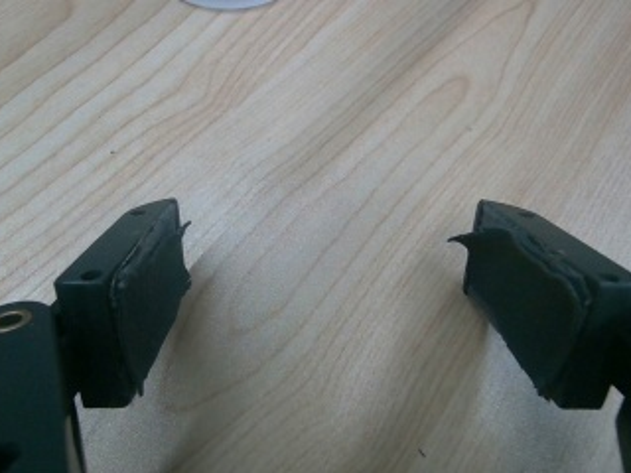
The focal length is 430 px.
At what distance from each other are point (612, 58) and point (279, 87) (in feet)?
0.37

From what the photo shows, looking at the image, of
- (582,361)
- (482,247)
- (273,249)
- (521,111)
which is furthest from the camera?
(521,111)

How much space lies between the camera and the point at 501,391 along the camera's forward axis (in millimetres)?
98

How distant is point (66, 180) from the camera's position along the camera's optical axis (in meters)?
0.11

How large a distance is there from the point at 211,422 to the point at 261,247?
43 mm

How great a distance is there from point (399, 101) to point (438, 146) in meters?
0.02

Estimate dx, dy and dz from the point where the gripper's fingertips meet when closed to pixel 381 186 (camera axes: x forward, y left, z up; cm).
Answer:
(0.7, -1.4, 1.6)

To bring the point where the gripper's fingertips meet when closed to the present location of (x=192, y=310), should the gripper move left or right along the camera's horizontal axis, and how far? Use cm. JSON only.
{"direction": "left", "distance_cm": 3.4}

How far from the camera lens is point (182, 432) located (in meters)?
0.09

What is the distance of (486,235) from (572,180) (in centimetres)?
5.7

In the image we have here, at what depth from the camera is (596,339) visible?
0.07 metres

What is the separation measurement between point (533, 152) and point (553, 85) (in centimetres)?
2.9

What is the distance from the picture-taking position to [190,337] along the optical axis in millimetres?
99

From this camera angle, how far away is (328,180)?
0.12m

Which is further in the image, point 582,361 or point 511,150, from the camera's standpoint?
point 511,150

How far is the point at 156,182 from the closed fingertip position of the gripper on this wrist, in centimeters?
5.1

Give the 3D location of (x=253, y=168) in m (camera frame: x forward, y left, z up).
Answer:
(0.119, 0.018, 0.019)

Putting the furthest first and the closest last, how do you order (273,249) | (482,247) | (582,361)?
(273,249) > (482,247) > (582,361)

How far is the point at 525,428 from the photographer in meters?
0.10

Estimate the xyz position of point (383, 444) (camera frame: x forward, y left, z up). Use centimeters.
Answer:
(9.2, -1.4, -4.4)

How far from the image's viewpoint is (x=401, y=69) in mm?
138

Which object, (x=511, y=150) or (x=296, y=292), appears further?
(x=511, y=150)

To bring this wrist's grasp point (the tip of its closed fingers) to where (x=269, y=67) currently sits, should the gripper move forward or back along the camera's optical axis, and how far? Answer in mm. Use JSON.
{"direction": "forward", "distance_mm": 24}

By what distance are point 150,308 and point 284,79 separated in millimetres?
88

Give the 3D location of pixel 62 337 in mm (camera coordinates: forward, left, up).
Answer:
(63, 39, -15)

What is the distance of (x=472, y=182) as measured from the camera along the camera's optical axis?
12.2 cm
